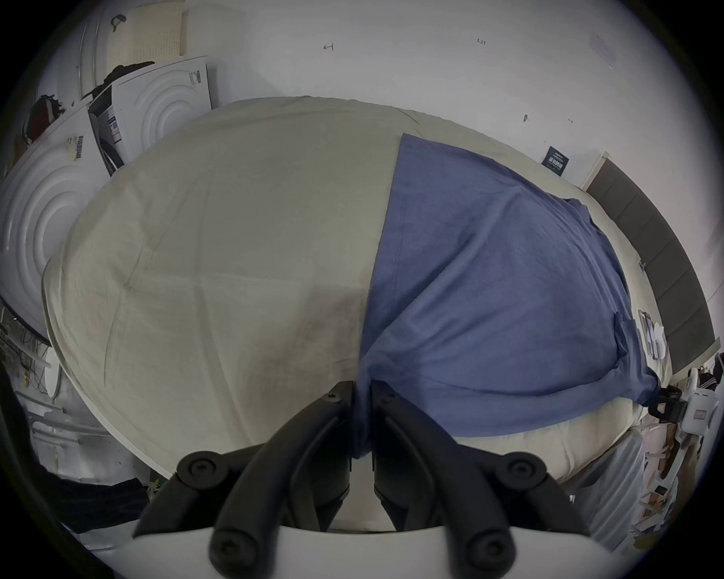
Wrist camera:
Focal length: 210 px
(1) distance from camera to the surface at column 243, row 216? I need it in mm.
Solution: 204 millimetres.
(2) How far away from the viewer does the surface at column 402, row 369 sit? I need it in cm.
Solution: 13.6 centimetres.
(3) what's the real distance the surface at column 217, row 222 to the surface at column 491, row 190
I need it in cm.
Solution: 40.8 centimetres.
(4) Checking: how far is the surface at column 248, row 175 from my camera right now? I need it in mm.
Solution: 250 millimetres.
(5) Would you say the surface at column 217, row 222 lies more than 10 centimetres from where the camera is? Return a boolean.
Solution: True
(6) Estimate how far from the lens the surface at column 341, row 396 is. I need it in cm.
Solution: 8.9 centimetres.
